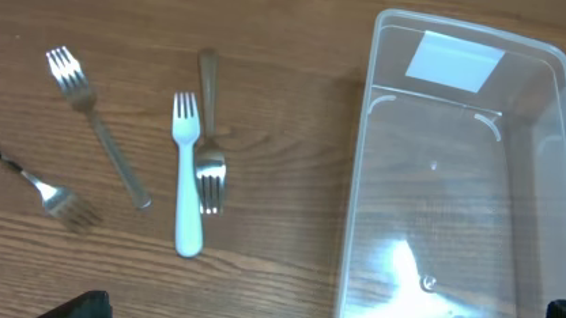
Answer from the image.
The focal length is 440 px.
[request] If the arm reached for the image centre instead of the metal fork @ column 97, row 124, which way would it need to shift to reach the metal fork @ column 97, row 124, left or right?
[reply] left
[request] Suppose a grasp at the current spot misses the black-handled fork @ column 10, row 165. Seen from the camera, which side of the empty grasp is the black-handled fork @ column 10, row 165 on, right or left?
[reply] left
[request] In the camera's image, would moving the black-handled fork @ column 10, row 165 straight to the right head it toward the metal fork @ column 97, row 124?
[reply] yes
